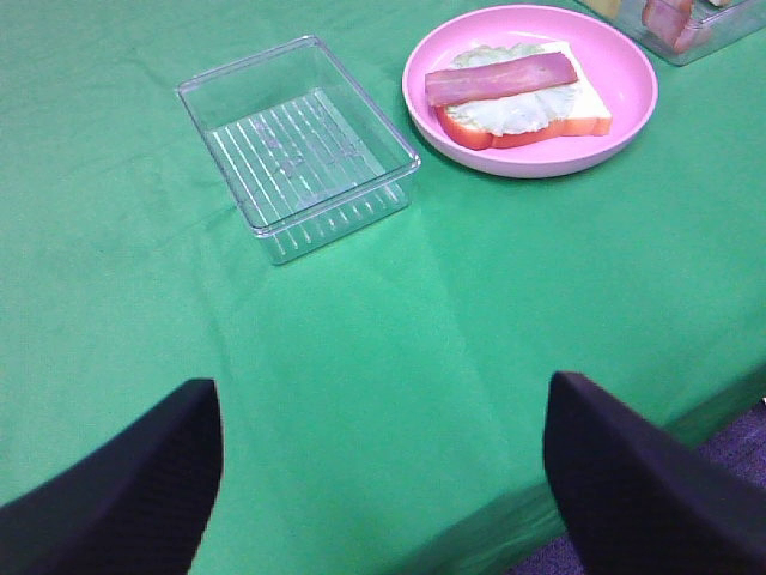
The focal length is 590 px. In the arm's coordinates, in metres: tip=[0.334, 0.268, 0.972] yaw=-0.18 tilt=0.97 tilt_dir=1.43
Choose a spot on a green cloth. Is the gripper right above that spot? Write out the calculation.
Green cloth: pixel (381, 364)
Where the gripper would land: (396, 574)
Error right in the image ≈ -0.008 m
Error up in the image ≈ 0.123 m
Image right, in the arm's axes = (cos(yaw), sin(yaw)) = (cos(-0.18), sin(-0.18)) = (0.984, -0.179)
Image up, in the arm's axes = (-sin(yaw), cos(yaw)) = (0.179, 0.984)
Move = error right × image right + error up × image up = -0.008 × (0.984, -0.179) + 0.123 × (0.179, 0.984) = (0.014, 0.122) m
New position = tip + move = (0.334, 0.268) + (0.014, 0.122) = (0.348, 0.390) m
Distance to move = √(0.014² + 0.122²) = 0.123 m
Lined up (within 0.02 m)? 0.123 ≥ 0.02, so no
